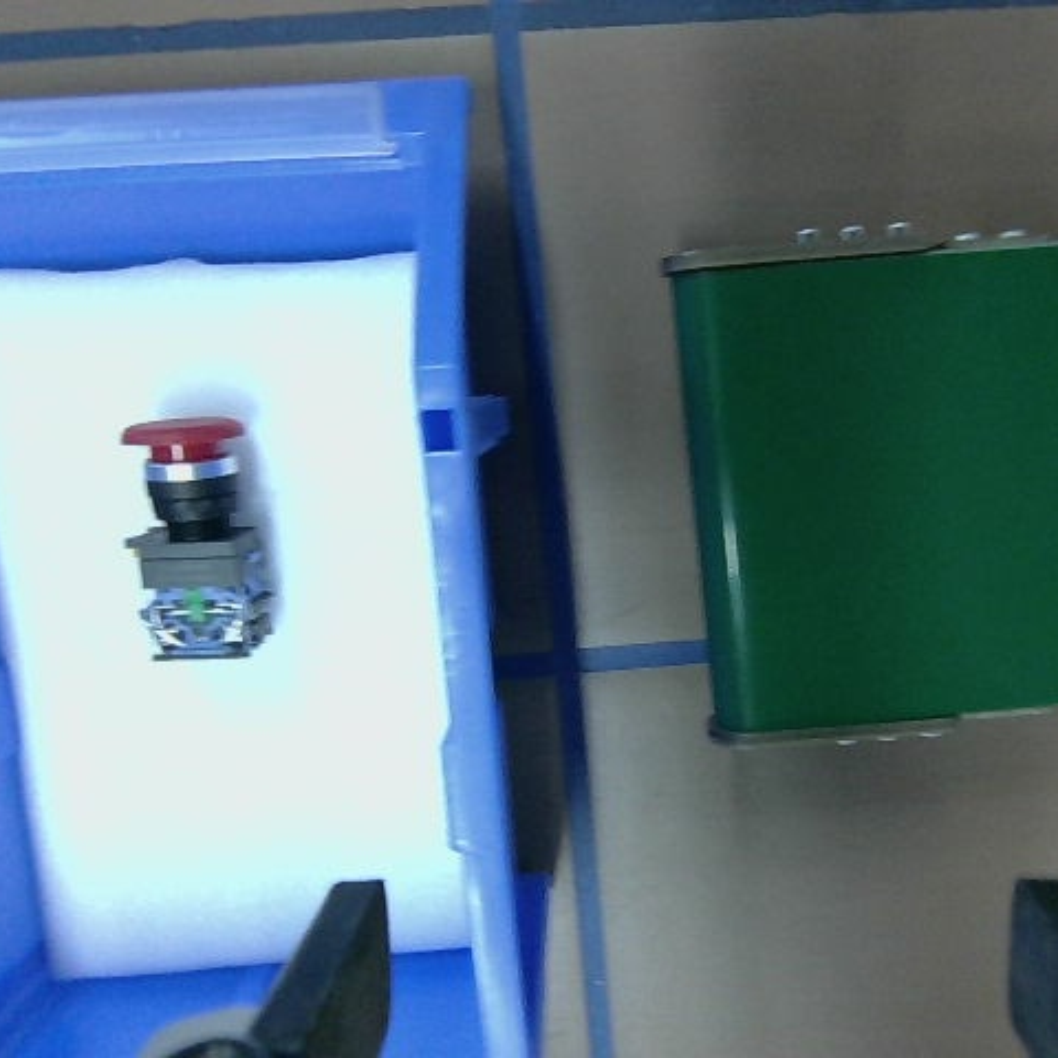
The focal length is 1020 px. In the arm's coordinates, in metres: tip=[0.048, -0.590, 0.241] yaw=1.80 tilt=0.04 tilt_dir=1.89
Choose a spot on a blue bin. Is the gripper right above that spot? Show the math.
Blue bin: pixel (322, 170)
Where the gripper would land: (640, 612)
Offset right in the picture ≈ -0.097 m
Offset up in the picture ≈ 0.152 m
Picture right, in the arm's axes = (cos(yaw), sin(yaw)) = (cos(1.80), sin(1.80)) = (-0.227, 0.974)
Picture up, in the arm's axes = (-sin(yaw), cos(yaw)) = (-0.974, -0.227)
Move = offset right × picture right + offset up × picture up = -0.097 × (-0.227, 0.974) + 0.152 × (-0.974, -0.227) = (-0.126, -0.129) m
Goal = tip + move = (0.048, -0.590) + (-0.126, -0.129) = (-0.078, -0.719) m
Length of the move = √((-0.126)² + (-0.129)²) = 0.180 m
Lined up (within 0.02 m)? 0.180 ≥ 0.02, so no
